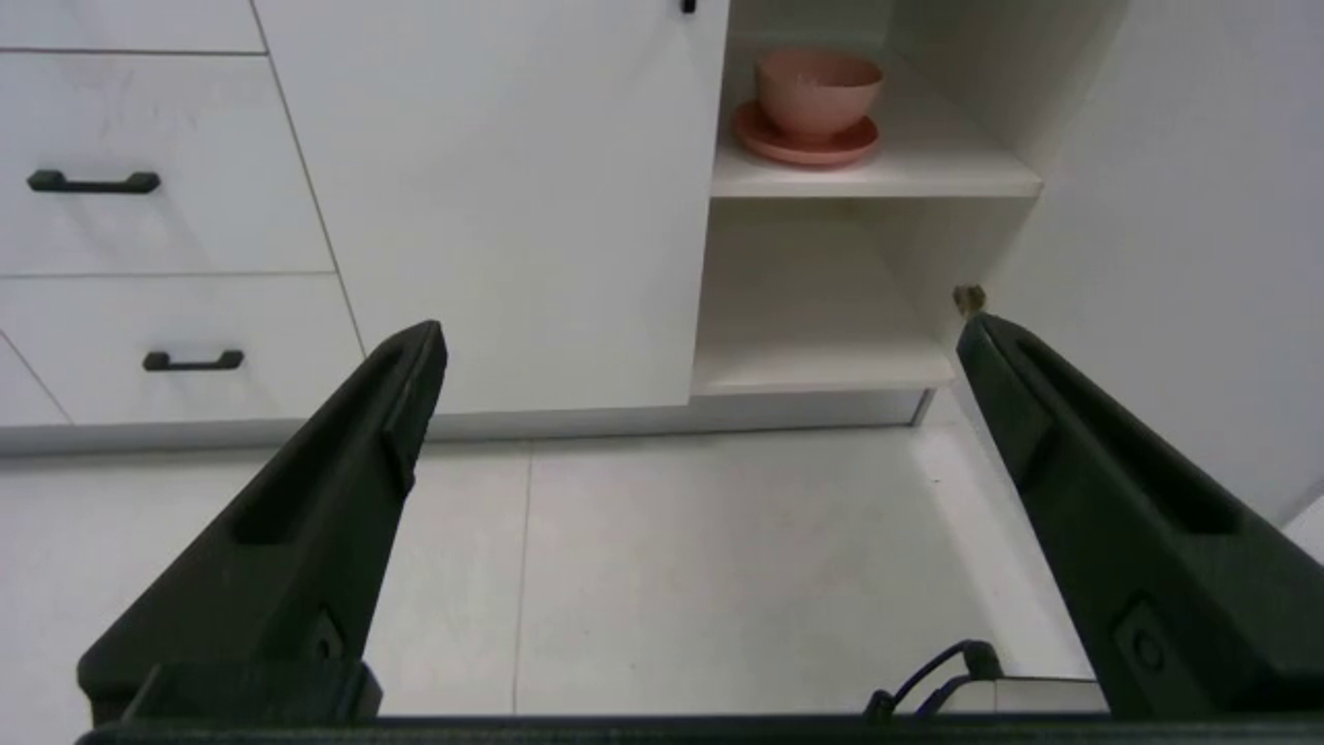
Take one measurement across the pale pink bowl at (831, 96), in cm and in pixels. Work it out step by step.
Physical size: about 12.1 cm
Edge pixels: (758, 91), (871, 100)
Size in the image = sqrt((871 - 758)^2 + (100 - 91)^2) = 113 px
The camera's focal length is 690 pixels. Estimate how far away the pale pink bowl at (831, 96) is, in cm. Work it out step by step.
Distance = focal length * physical size / size in the image = 690 * 12.1 / 113 = 73.9 cm
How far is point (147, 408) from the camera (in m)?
0.80
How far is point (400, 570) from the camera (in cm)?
79.6
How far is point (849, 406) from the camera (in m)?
0.97
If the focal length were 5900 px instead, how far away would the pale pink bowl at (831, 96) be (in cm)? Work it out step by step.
Distance = focal length * physical size / size in the image = 5900 * 12.1 / 113 = 631.8 cm
